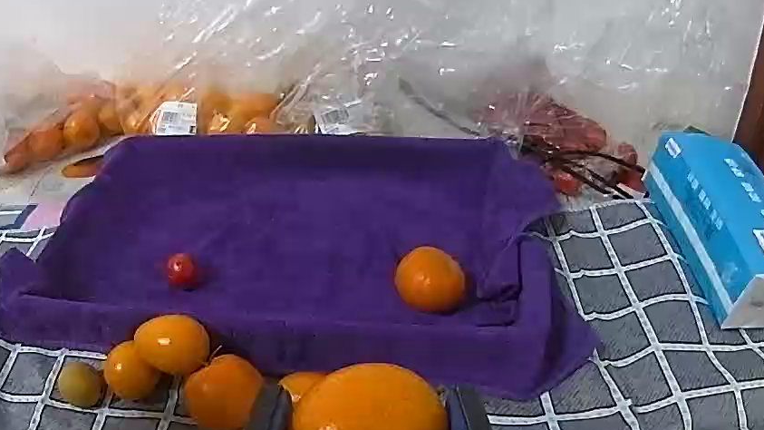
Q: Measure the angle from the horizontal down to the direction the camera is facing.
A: 37°.
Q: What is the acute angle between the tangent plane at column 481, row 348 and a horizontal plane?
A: 63°.
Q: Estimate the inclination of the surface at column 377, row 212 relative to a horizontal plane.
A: 3°.
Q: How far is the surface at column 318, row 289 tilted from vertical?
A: 90°.
